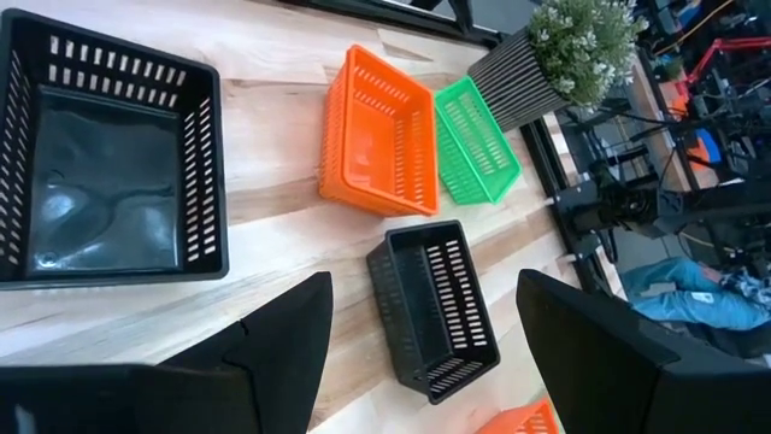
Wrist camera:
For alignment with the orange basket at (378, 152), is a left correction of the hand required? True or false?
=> True.
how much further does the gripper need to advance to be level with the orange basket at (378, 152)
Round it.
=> 36 centimetres.
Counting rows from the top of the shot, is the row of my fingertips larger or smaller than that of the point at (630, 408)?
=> Smaller.
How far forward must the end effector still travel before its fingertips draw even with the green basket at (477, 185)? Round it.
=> 38 centimetres.
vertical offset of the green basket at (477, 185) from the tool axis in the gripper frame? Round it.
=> 7 centimetres down.
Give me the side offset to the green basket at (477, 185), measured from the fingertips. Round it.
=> 10 centimetres to the right.
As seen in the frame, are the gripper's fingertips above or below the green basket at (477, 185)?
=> Below.
